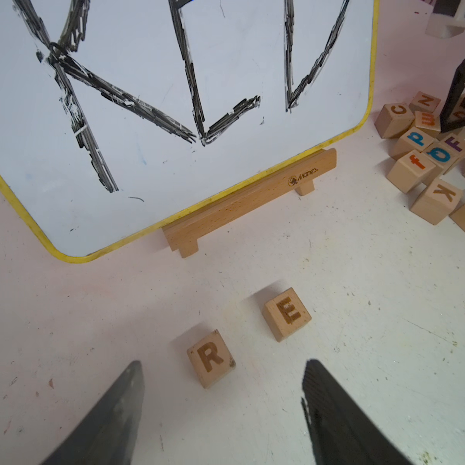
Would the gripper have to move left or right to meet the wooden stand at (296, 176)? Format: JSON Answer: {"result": "right"}
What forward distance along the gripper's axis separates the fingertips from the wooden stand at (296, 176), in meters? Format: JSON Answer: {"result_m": 0.19}
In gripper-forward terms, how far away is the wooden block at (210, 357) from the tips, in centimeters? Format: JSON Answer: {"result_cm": 8}
